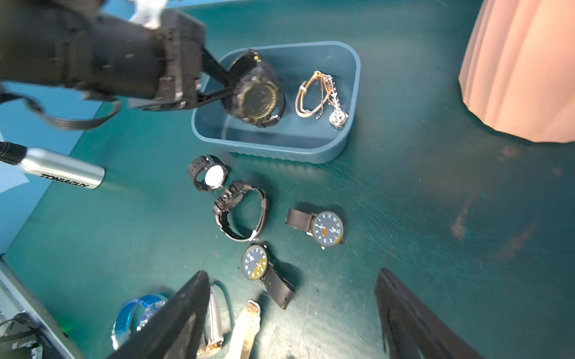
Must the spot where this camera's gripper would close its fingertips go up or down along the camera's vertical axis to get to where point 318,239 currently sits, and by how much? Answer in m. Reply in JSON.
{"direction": "down", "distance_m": 0.026}

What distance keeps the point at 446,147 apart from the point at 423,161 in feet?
0.11

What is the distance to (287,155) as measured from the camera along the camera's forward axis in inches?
10.38

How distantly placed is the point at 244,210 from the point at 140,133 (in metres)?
0.32

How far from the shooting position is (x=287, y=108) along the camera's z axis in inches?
13.68

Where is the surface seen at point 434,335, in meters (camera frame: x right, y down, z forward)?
(0.047, 0.048, 0.063)

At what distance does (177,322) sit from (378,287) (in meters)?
0.09

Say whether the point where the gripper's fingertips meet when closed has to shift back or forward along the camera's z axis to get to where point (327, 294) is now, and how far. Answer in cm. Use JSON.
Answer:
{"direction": "forward", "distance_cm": 14.6}

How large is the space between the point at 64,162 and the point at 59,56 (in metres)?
0.35

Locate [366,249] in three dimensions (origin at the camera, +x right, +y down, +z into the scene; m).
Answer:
(0.098, 0.088, 0.246)

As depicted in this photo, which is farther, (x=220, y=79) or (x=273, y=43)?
(x=273, y=43)

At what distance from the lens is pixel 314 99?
33.7cm

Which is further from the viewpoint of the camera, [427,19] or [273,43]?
[273,43]

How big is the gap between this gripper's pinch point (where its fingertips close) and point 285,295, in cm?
15.6

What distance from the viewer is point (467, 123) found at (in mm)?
263

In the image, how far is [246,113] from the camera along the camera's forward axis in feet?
0.89

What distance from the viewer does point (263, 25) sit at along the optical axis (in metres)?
0.46

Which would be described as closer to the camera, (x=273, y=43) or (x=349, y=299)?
(x=349, y=299)

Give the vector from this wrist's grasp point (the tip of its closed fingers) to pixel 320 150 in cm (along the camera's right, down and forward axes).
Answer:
(3.9, -7.5, 14.1)

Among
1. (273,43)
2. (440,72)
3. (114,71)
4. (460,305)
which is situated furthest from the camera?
(273,43)

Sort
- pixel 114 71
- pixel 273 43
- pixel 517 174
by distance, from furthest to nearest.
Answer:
pixel 273 43 > pixel 517 174 > pixel 114 71

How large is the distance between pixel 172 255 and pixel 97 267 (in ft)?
0.52

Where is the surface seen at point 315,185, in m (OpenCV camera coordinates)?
(0.042, 0.018, 0.292)

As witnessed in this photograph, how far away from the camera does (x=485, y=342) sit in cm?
19.1

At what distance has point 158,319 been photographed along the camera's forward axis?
2.74 inches

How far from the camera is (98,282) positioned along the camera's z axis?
1.123 feet
